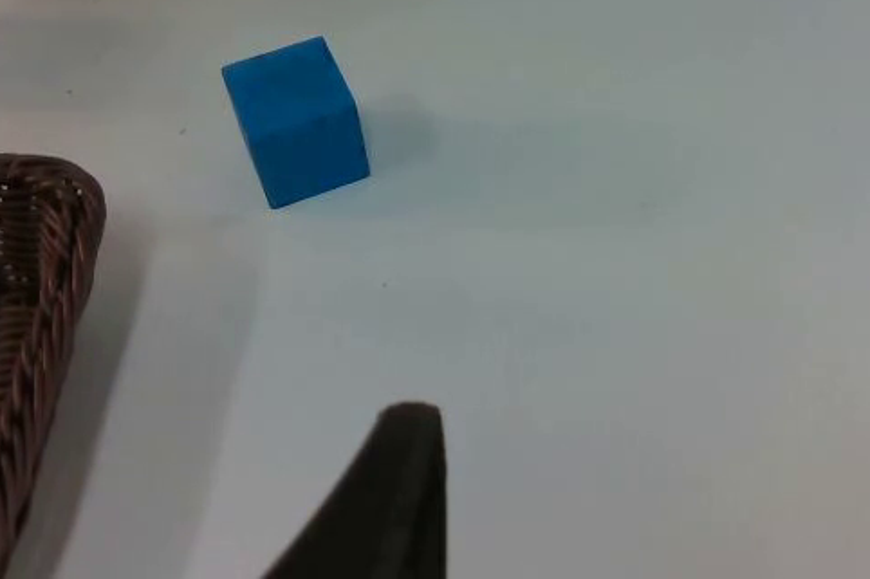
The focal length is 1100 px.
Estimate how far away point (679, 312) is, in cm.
45.8
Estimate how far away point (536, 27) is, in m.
0.577
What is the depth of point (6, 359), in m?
0.446
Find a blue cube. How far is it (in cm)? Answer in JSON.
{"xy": [296, 109], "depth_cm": 47.7}
